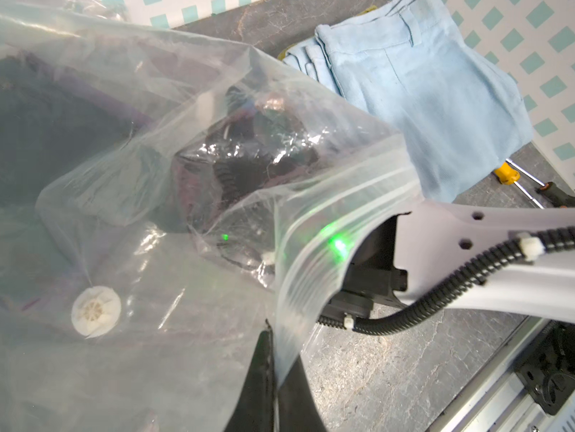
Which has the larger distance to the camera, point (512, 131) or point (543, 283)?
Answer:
Point (512, 131)
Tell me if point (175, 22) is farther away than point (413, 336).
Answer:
Yes
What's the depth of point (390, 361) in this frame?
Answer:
0.345m
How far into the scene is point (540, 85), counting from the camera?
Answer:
0.525m
